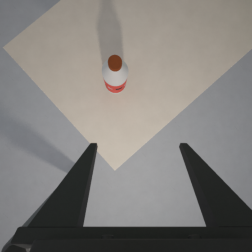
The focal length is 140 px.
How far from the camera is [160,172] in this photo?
1147 mm

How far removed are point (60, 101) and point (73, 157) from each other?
0.766 meters

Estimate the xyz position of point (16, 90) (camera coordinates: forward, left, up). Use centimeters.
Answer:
(104.7, 84.6, 27.5)

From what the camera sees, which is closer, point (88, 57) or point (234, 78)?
point (88, 57)

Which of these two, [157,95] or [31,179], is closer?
[157,95]

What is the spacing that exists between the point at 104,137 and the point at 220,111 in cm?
115.3

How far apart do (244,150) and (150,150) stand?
0.839m

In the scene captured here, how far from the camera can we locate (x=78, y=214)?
2.57 inches

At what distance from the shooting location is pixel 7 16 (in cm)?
102.8

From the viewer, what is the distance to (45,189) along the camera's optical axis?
42.64 inches

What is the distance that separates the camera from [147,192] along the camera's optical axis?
3.752 ft

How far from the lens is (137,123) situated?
1.487 feet

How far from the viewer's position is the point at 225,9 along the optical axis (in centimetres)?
46.4

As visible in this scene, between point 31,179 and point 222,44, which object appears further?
point 31,179

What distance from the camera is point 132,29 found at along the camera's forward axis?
1.455 feet

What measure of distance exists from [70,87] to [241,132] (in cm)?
141.6

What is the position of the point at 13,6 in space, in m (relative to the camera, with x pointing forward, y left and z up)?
(1.029, 0.849, 0.906)

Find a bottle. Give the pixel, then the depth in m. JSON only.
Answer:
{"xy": [114, 74], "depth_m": 0.307}
